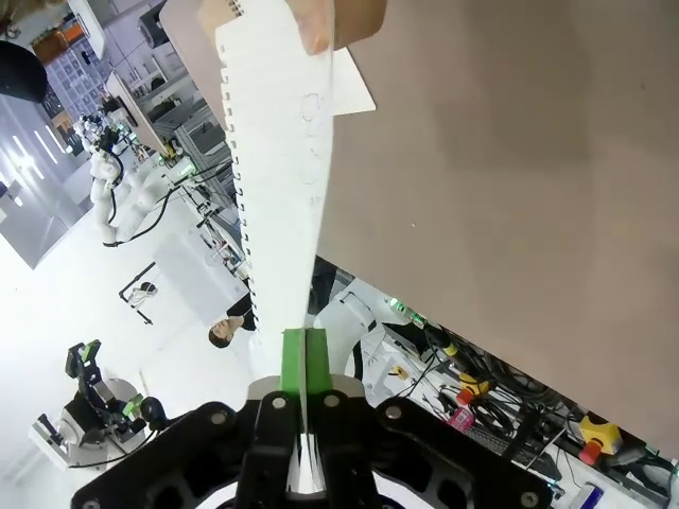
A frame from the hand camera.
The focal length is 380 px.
Depth estimate for the surface at <159, 59>, please. Reply in plain English.

The depth of the surface at <159, 59> is 3424 millimetres.

Not the pixel distance, the real one: how far is the surface at <524, 229> from the surface at <159, 59>? Reply in plain English.

The surface at <524, 229> and the surface at <159, 59> sit about 4341 millimetres from each other.

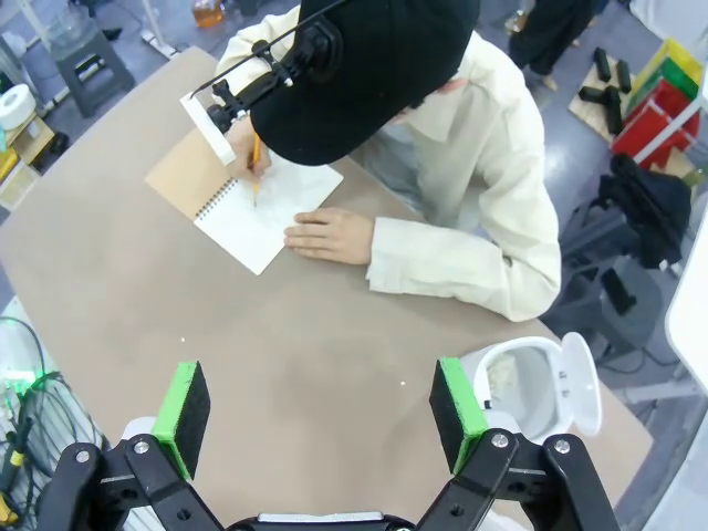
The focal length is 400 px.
Depth estimate for the surface at <378, 465>, please. Reply in plain English.

The depth of the surface at <378, 465> is 518 millimetres.

Not the pixel distance, the real one: how far is the surface at <23, 376> from the surface at <378, 465>? Reply in plain English.

The surface at <23, 376> and the surface at <378, 465> sit about 727 millimetres from each other.

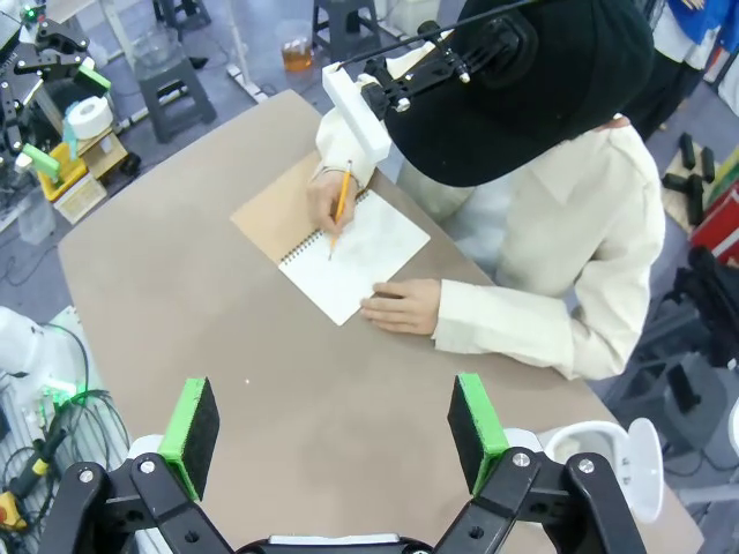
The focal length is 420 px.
Depth estimate for the surface at <148, 304>, please. Reply in plain English.

The depth of the surface at <148, 304> is 630 millimetres.

Not the pixel distance, the real one: how far is the surface at <520, 261> from the surface at <644, 286>? Reply in plain English.

The surface at <520, 261> and the surface at <644, 286> sit about 203 millimetres from each other.

